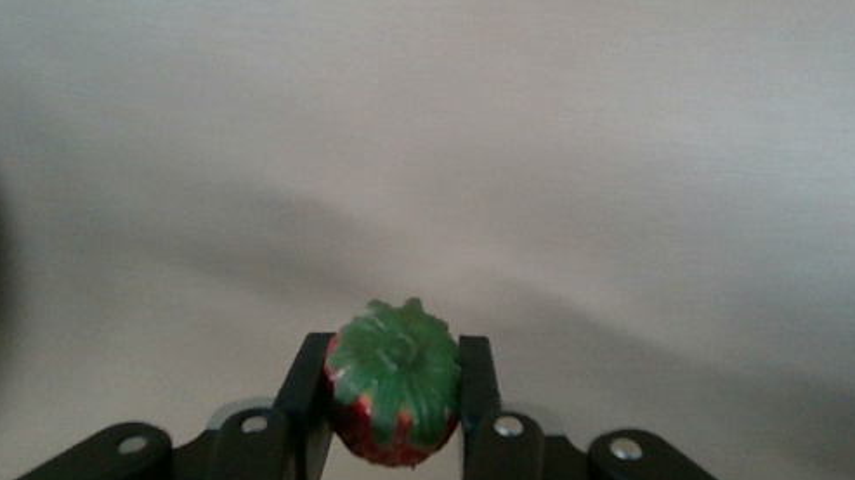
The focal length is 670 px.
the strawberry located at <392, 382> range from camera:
13.1 centimeters
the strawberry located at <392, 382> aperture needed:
2.6 centimeters
